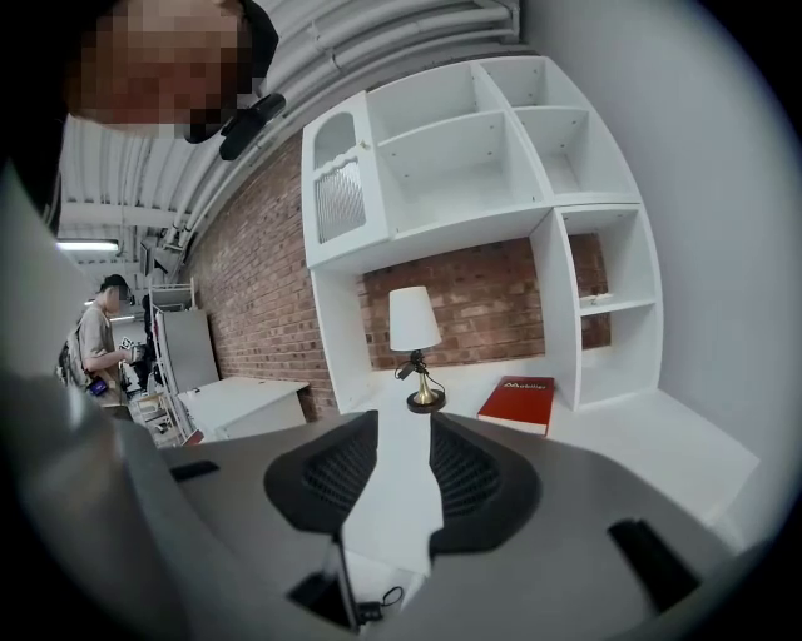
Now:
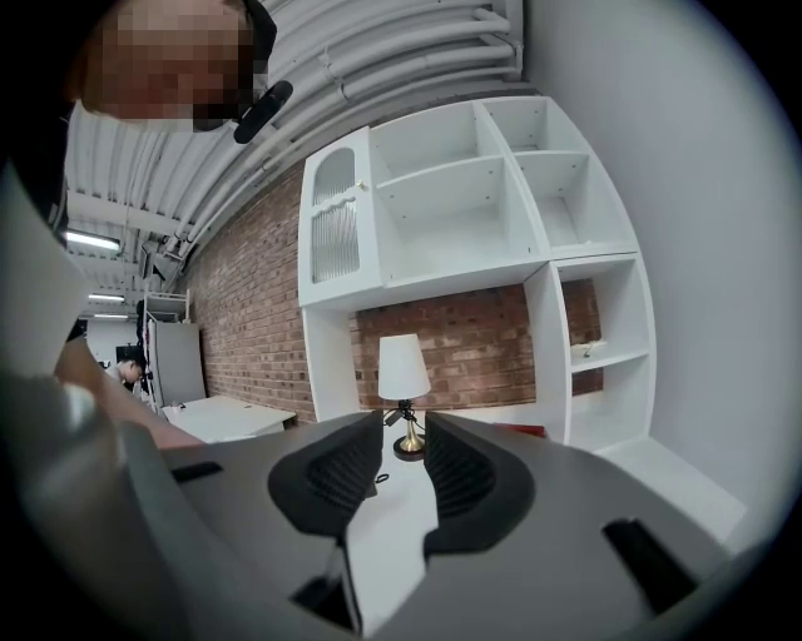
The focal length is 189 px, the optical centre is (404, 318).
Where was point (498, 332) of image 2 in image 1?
[505, 287]
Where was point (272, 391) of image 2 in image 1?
[284, 364]
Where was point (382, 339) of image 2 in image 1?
[392, 293]
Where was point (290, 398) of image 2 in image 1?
[302, 369]
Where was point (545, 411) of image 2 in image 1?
[555, 363]
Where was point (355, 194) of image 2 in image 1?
[357, 154]
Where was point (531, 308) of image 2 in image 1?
[538, 261]
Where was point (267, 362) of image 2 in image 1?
[277, 336]
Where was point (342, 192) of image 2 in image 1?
[344, 153]
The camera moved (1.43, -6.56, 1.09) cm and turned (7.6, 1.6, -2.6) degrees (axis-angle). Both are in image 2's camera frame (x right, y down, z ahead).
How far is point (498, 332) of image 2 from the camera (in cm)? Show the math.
In image 1: (505, 287)
Lens distortion: too large to triangulate
Depth ≈ 68.0 cm
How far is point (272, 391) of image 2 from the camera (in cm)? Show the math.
In image 1: (284, 364)
Lens distortion: too large to triangulate
Depth ≈ 108.4 cm
